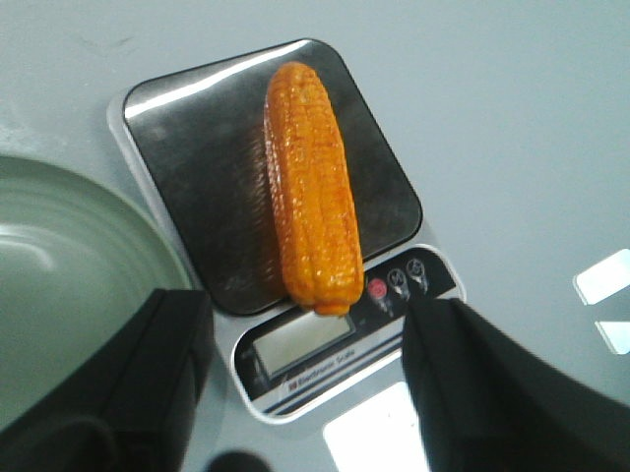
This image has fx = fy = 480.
Q: Give me the range from the camera to the spot at pixel column 318, row 127.
[A] 9 in [B] 5 in
A: A
Q: Please tell me the depth of the spot at pixel column 51, row 192 as seen from the camera.
[A] 5 in [B] 7 in [C] 10 in
A: C
Q: The spot at pixel column 97, row 332: more than 7.1 in from the lens or not?
[A] Yes [B] No
A: A
Q: depth from camera for the spot at pixel column 200, row 276
[A] 6 in [B] 10 in
A: B
Q: the spot at pixel column 501, row 103 further from lens than the spot at pixel column 328, row 424
[A] Yes [B] No
A: A
